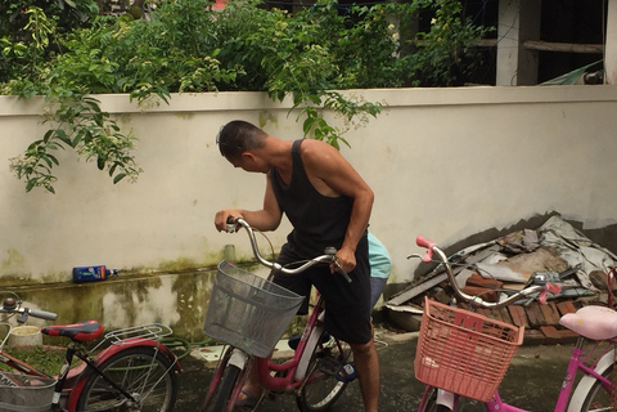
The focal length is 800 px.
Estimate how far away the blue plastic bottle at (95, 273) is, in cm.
597.3
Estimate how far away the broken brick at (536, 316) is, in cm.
655.1
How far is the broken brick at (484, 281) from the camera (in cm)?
674.2
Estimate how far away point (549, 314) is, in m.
6.60
